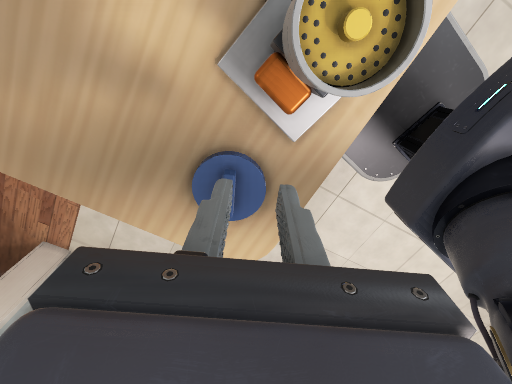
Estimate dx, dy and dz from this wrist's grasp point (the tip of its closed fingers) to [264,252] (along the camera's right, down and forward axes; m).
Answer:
(0.013, 0.083, 0.184)

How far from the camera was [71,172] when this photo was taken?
29.2 centimetres

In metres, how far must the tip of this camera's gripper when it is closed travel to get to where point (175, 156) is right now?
0.156

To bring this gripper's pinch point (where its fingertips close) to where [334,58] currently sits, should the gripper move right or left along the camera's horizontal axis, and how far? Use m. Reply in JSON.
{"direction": "right", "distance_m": 0.051}

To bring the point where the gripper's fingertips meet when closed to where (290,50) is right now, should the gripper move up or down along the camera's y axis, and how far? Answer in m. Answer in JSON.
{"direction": "up", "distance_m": 0.090}

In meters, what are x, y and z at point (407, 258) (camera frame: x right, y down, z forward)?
(0.869, 0.381, 1.422)

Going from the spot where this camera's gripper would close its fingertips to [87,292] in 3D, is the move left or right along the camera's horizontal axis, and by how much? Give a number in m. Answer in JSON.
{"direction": "left", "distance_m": 0.041}

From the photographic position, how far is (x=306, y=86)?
0.210 meters

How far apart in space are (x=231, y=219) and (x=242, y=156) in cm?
8.1

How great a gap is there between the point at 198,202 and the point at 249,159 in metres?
0.080

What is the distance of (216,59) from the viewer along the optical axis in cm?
23.9

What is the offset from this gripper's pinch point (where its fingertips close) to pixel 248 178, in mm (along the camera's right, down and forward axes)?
(-8, -17, 117)

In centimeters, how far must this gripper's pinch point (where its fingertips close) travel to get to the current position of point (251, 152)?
12.7

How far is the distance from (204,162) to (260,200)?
0.078 metres

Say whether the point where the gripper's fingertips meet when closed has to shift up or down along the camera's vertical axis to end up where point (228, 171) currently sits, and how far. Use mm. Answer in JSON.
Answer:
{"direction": "up", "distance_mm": 24}

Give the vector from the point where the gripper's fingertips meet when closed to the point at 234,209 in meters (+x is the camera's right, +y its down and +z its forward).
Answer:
(-0.025, 0.019, 0.136)

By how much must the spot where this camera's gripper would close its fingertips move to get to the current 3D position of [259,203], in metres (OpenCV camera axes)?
(0.005, 0.012, 0.132)

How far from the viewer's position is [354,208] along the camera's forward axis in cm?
126.9

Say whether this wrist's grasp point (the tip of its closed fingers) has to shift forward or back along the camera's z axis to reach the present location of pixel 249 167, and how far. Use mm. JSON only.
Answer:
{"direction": "forward", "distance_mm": 111}

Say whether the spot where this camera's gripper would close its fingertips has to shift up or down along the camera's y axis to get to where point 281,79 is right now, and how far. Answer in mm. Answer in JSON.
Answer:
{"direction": "up", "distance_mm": 96}
